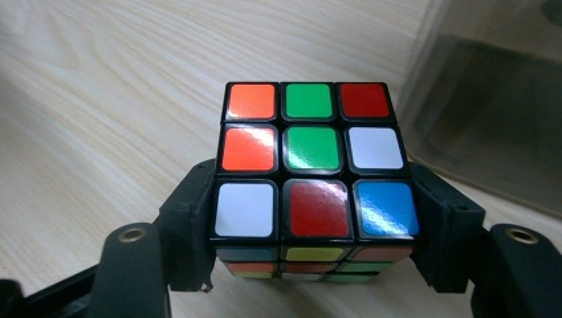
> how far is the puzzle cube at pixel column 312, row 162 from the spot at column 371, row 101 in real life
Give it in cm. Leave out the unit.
2.7
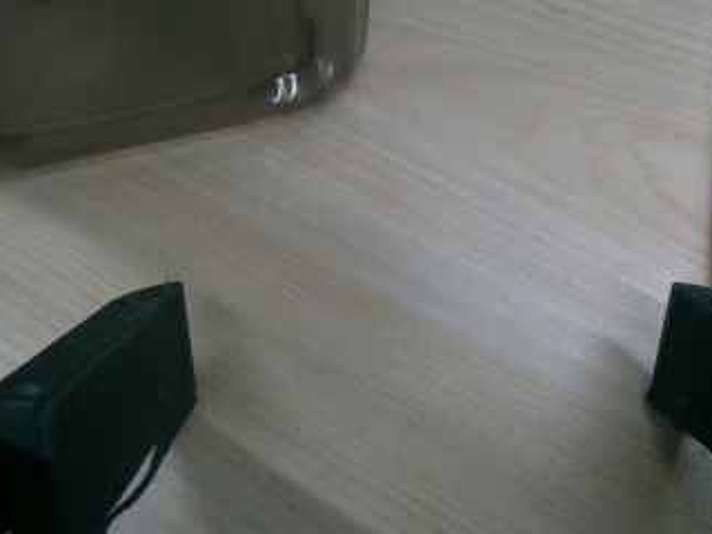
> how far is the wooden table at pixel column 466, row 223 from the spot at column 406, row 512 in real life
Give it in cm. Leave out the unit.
6.3
